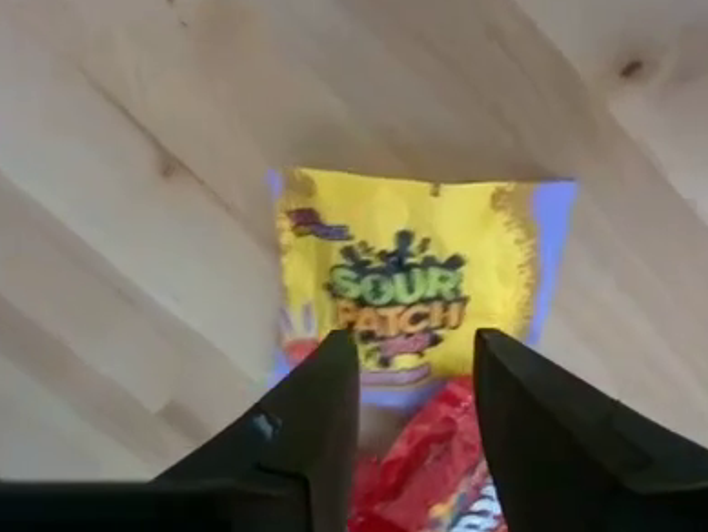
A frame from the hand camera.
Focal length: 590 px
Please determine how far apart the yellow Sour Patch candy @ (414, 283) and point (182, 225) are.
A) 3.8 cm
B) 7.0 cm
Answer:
B
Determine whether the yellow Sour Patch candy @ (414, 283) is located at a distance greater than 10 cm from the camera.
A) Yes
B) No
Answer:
A
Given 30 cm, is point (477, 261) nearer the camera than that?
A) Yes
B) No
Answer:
A
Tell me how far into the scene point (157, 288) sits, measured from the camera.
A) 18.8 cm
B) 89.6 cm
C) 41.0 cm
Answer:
A
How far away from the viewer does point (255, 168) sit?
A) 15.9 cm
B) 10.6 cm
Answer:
A
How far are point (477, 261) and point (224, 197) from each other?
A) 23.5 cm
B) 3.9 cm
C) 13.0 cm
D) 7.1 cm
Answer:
D
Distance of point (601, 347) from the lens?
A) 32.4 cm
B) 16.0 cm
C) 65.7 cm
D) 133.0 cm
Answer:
B
